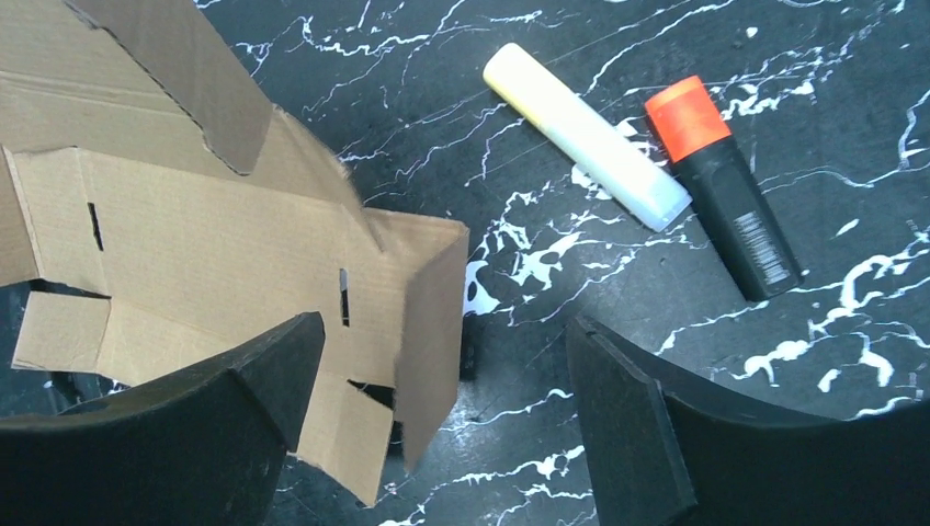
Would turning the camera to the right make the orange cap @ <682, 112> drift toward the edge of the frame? no
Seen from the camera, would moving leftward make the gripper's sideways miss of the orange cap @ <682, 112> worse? yes
